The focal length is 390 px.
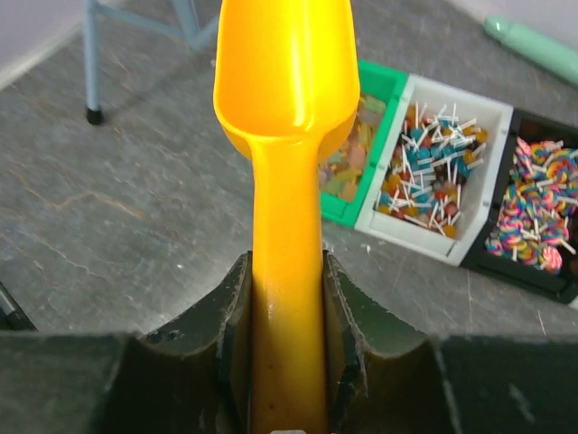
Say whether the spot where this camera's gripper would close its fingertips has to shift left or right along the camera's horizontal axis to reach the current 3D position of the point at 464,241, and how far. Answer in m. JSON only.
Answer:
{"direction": "right", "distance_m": 0.183}

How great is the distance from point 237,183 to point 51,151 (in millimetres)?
251

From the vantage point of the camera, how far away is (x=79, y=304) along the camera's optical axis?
0.45 meters

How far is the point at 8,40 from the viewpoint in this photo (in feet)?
1.92

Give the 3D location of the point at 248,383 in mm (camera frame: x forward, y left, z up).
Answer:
(106, 11, -46)

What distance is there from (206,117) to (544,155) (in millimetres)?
415

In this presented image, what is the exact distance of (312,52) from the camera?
0.530ft

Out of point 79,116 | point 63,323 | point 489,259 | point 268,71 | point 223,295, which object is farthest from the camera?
point 79,116

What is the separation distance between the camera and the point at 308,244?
122mm

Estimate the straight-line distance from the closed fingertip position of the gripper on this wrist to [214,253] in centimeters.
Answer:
32.5

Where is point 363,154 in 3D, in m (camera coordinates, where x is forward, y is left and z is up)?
(0.467, -0.089, 0.075)

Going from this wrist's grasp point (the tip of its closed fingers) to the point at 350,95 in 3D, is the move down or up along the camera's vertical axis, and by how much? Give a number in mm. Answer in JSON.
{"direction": "up", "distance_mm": 63}

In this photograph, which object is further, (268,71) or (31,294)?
(31,294)

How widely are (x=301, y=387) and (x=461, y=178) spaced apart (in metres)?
0.41

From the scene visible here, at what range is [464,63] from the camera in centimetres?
53.7

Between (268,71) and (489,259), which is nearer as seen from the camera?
(268,71)

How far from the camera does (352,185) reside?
455 millimetres

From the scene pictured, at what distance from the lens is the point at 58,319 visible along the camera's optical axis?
0.44 meters

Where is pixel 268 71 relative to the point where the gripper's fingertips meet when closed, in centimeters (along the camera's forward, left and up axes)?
(1.1, 0.9, 7.7)

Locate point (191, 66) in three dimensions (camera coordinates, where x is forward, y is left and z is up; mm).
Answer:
(547, 135, 210)

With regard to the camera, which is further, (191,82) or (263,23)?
(191,82)

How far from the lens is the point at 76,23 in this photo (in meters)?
0.59

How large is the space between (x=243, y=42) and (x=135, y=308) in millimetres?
366

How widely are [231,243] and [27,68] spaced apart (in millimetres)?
398

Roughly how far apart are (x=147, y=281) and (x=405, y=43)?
1.540ft

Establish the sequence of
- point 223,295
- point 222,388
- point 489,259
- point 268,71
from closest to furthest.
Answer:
point 222,388, point 223,295, point 268,71, point 489,259

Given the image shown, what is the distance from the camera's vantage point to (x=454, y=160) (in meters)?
0.46
